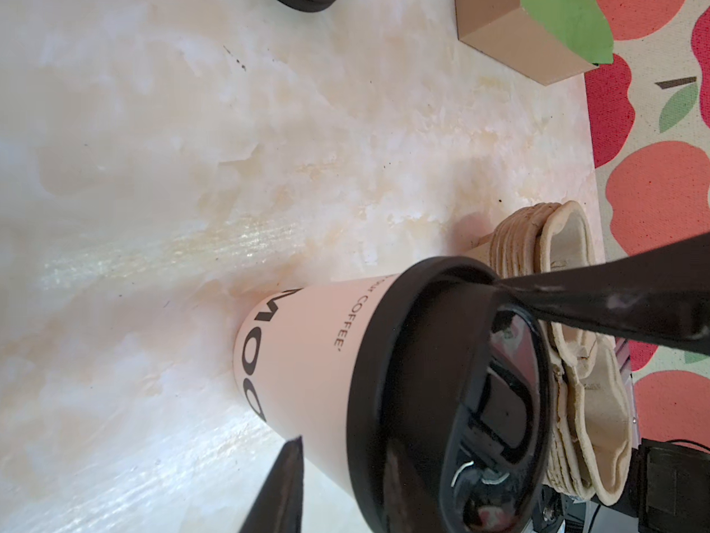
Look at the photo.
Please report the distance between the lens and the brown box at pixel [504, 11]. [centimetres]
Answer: 31
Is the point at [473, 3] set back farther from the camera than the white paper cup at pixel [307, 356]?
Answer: Yes.
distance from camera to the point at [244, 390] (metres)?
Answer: 0.17
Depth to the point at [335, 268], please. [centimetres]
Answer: 23
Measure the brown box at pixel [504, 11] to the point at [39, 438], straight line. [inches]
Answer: 15
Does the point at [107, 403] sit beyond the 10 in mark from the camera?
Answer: No.
